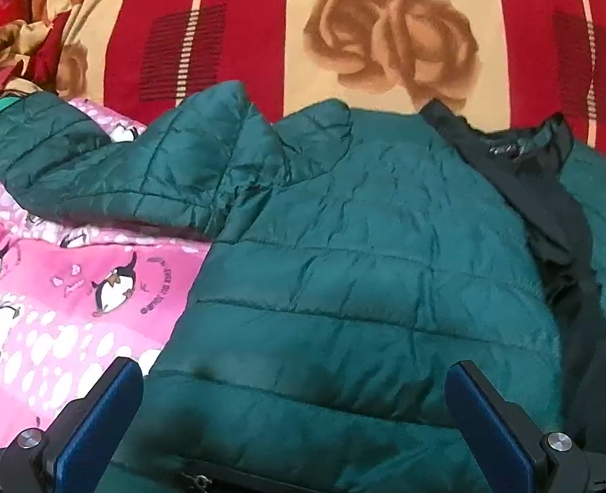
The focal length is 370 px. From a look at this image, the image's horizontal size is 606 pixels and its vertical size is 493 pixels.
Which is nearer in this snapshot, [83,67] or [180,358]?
[180,358]

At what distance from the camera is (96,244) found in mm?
268

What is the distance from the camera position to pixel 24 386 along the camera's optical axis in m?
0.168

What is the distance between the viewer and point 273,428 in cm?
13.7

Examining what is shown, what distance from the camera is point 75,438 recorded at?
0.207 ft

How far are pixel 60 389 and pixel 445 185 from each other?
11.80 inches

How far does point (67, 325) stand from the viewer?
0.201 metres

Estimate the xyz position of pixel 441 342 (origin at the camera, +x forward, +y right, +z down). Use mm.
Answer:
(164, 68, 46)

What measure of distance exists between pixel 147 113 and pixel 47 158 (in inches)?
6.33

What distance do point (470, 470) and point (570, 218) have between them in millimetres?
230

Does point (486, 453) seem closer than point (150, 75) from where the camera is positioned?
Yes

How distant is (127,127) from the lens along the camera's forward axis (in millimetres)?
407

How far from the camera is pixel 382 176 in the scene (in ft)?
0.889

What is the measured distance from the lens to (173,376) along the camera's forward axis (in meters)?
0.154

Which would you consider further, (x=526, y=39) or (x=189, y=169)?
(x=526, y=39)

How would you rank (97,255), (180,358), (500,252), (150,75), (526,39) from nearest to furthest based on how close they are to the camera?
1. (180,358)
2. (500,252)
3. (97,255)
4. (526,39)
5. (150,75)

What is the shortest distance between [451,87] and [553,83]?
0.135m

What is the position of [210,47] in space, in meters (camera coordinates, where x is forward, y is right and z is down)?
(0.403, -0.114, -0.252)

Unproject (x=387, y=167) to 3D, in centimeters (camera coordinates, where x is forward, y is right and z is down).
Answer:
(28.4, 6.7, -6.3)

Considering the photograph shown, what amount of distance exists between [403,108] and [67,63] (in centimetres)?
50.0

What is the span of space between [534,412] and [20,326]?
0.319 meters

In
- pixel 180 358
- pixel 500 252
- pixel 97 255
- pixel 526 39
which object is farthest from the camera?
pixel 526 39

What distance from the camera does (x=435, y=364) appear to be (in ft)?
0.509
